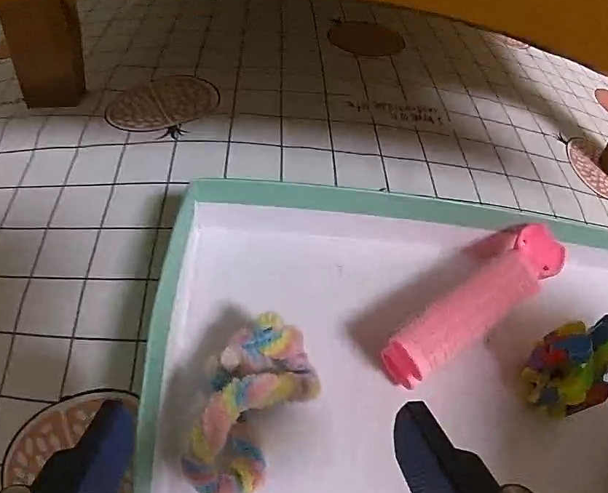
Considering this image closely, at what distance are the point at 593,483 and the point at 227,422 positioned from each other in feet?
0.574

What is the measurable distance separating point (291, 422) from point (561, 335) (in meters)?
0.118

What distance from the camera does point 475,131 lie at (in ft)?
0.965

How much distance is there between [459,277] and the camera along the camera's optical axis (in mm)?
211

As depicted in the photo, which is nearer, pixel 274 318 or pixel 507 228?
pixel 274 318

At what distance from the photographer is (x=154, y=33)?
0.320 metres

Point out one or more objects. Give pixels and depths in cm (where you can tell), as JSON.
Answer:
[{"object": "pink hair roller", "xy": [467, 316], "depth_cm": 16.9}, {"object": "shallow teal-rimmed white box", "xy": [160, 301], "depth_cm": 15.3}, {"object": "pastel braided rope", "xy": [241, 403]}]

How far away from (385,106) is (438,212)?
0.117m

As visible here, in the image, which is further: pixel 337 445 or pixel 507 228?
pixel 507 228

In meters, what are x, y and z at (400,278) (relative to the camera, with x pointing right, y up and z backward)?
(0.045, -0.015, -0.205)

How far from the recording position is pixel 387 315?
0.193 m

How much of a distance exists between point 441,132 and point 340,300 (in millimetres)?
156

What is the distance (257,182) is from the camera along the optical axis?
192mm

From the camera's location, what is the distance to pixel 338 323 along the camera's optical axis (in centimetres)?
18.7

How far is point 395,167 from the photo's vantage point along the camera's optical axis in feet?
0.838

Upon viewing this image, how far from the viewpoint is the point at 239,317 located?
0.182 m

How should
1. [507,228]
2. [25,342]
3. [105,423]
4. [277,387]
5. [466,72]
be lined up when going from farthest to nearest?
1. [466,72]
2. [507,228]
3. [25,342]
4. [277,387]
5. [105,423]

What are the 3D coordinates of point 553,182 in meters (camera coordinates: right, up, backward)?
(0.175, 0.049, -0.278)
